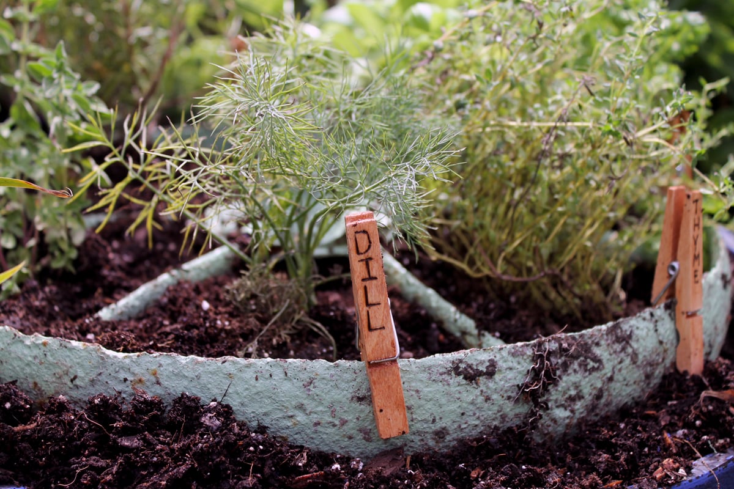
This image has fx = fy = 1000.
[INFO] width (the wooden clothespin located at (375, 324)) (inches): 0.5
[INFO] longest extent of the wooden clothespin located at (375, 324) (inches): 3.2
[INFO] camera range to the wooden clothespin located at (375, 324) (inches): 14.2
